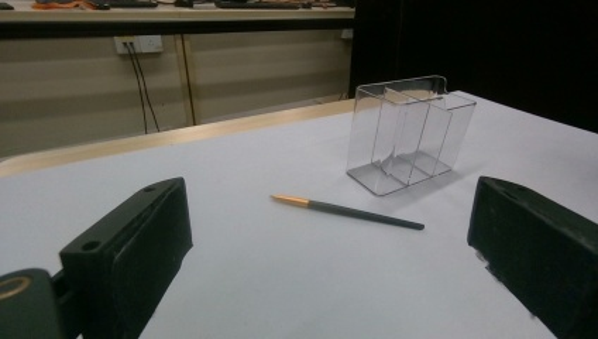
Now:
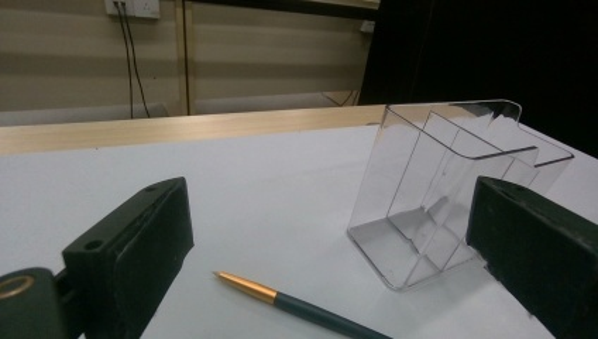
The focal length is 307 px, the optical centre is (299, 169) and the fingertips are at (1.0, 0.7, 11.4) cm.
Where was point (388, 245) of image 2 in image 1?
[374, 176]
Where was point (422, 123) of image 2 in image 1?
[382, 95]
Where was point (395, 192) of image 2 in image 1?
[373, 148]
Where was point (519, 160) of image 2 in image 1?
[434, 105]
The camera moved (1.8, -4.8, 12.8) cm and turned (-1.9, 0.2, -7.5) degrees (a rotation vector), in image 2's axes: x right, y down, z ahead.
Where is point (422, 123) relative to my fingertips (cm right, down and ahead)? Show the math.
Same point in image 1: (382, 95)
Lens distortion: small
Corrected for the turn = (382, 95) rotated by (1.9, -0.2, 7.5) degrees = (391, 96)
Disparity in x = 391 − 422 = -31 px
Pixels from centre = 391 − 299 = 92 px
Depth = (focal length × move right − pixels from centre × move ahead) / disparity = (307 × 1.8 − 92 × 12.8) / (-31) = (552.6 − 1177.6) / (-31) = -625 / (-31) = 20.2 cm
Right of the camera = (x − centre x) × depth / focal length = (422 − 299) × 20.2 / 307 = 8.1 cm
Down from the camera = (y − centre y) × depth / focal length = (123 − 169) × 20.2 / 307 = -3.0 cm
From the fingertips = (right, down, depth) − fingertips = (8.1, -3.0, 20.2) − (1.0, 0.7, 11.4) = (7.1, -3.7, 8.8) cm
Would closing now pinch that exact spot? no
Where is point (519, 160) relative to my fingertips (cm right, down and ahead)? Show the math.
Same point in image 1: (434, 105)
Lens distortion: small
Corrected for the turn = (434, 105) rotated by (1.9, -0.2, 7.5) degrees = (441, 113)
Disparity in x = 441 − 519 = -78 px
Pixels from centre = 441 − 299 = 142 px
Depth = (focal length × move right − pixels from centre × move ahead) / disparity = (307 × 1.8 − 142 × 12.8) / (-78) = (552.6 − 1817.6) / (-78) = -1265 / (-78) = 16.2 cm
Right of the camera = (x − centre x) × depth / focal length = (519 − 299) × 16.2 / 307 = 11.6 cm
Down from the camera = (y − centre y) × depth / focal length = (160 − 169) × 16.2 / 307 = -0.5 cm
From the fingertips = (right, down, depth) − fingertips = (11.6, -0.5, 16.2) − (1.0, 0.7, 11.4) = (10.6, -1.2, 4.8) cm
Would closing now pinch that exact spot? no
